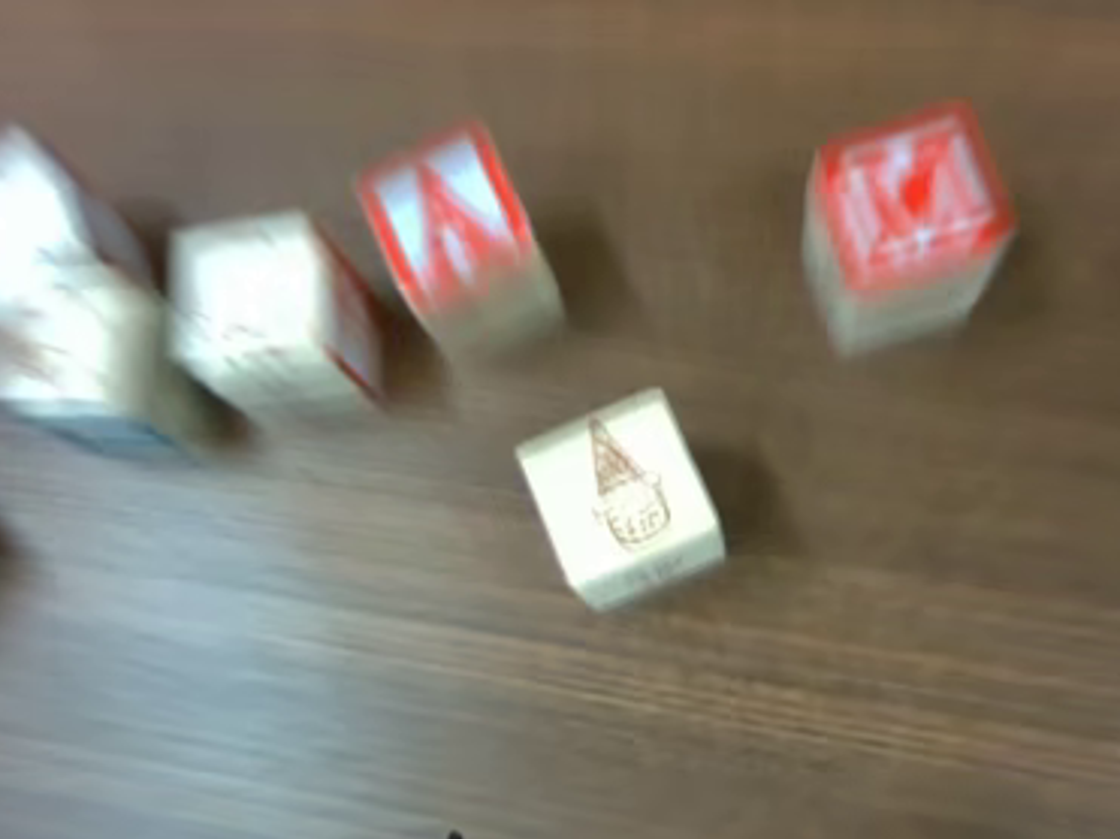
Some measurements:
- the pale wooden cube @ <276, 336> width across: 0.042 m.
